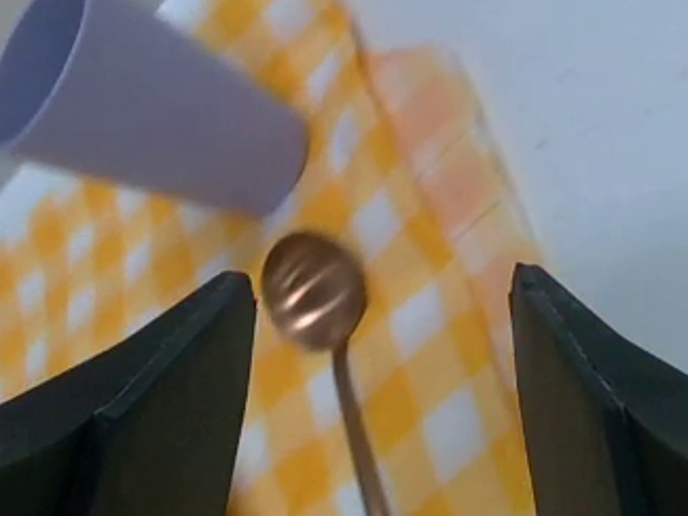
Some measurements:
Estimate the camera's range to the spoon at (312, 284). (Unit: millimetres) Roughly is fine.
Roughly 352 mm
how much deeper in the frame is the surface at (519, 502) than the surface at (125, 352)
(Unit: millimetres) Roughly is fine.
Roughly 155 mm
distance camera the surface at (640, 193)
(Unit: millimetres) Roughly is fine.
Roughly 275 mm
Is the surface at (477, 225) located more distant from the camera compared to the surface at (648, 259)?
Yes
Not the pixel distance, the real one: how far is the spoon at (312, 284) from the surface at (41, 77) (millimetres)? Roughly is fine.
Roughly 155 mm
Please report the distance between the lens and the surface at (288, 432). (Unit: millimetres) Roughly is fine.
Roughly 356 mm
